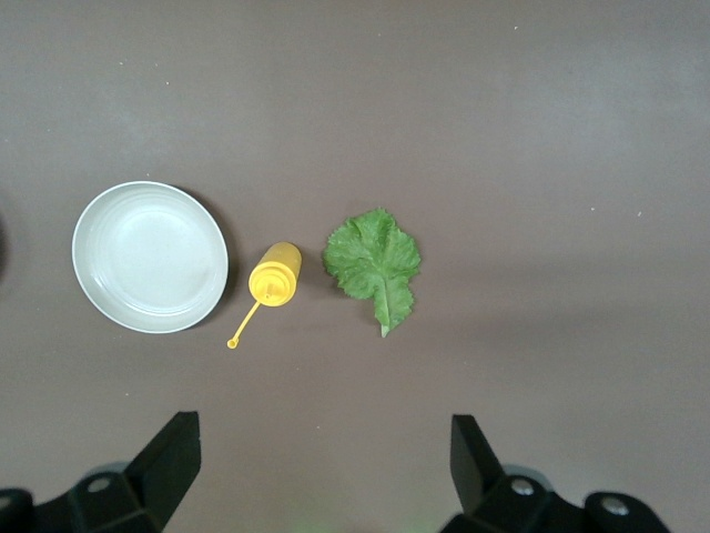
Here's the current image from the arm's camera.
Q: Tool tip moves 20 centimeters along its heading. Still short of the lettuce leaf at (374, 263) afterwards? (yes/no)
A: Yes.
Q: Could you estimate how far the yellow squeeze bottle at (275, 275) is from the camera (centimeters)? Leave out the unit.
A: 43.1
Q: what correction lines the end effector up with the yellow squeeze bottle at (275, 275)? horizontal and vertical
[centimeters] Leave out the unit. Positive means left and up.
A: (6.9, 2.1)
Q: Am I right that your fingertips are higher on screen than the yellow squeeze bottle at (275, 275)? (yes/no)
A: No.
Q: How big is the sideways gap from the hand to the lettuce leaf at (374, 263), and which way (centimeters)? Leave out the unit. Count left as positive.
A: -3.5
